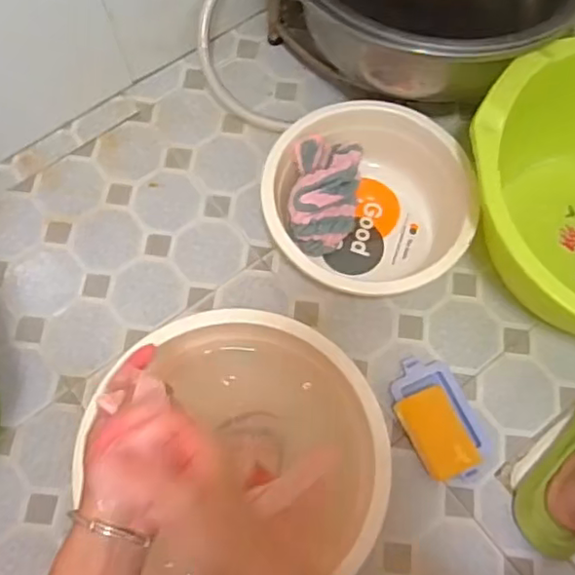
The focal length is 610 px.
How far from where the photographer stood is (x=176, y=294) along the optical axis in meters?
0.807

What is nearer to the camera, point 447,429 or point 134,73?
point 447,429

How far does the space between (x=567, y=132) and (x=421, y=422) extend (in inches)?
17.65

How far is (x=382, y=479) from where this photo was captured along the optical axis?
24.76 inches

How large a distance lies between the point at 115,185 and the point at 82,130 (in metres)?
0.104

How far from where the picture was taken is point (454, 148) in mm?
767

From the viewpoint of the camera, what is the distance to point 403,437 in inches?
29.21

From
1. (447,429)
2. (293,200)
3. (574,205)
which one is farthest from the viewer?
(574,205)

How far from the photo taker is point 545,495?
2.326ft

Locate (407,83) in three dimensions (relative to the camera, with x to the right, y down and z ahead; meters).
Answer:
(0.155, -0.263, 0.787)

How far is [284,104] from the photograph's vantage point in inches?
35.84

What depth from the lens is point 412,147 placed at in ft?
2.630

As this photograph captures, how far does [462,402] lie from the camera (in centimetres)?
74.7

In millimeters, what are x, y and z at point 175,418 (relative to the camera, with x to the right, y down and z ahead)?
(-68, 79, 370)

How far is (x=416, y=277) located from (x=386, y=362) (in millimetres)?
116

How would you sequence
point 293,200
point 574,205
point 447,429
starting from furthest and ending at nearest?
point 574,205 → point 293,200 → point 447,429

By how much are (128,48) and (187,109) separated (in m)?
0.116

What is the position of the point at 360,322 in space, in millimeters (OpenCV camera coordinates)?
(94, 45, 793)

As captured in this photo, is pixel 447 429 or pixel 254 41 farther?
pixel 254 41

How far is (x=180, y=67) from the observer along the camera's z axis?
924 mm

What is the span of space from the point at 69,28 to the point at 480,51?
51.6 centimetres

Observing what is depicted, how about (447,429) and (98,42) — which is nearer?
(447,429)

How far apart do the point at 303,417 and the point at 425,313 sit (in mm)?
228
